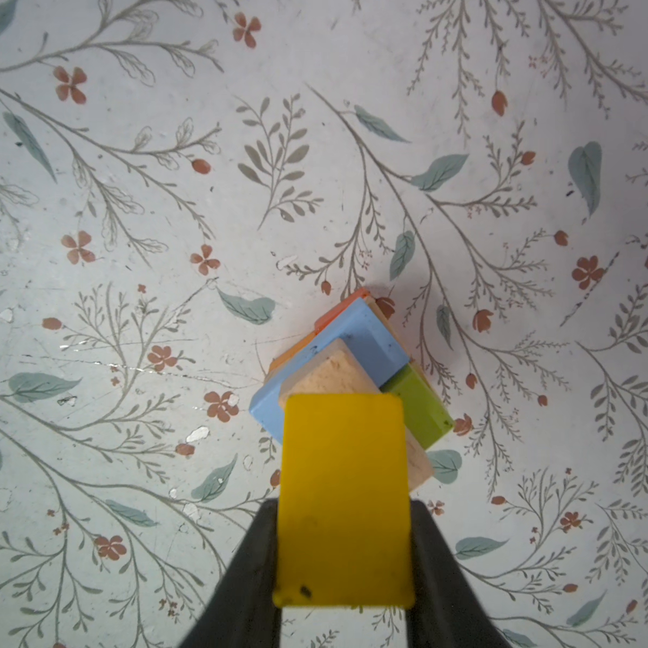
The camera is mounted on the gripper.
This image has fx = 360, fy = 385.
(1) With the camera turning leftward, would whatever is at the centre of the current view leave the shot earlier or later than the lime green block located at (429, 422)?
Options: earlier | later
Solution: later
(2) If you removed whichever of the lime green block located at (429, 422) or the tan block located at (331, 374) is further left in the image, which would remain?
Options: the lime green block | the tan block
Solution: the lime green block
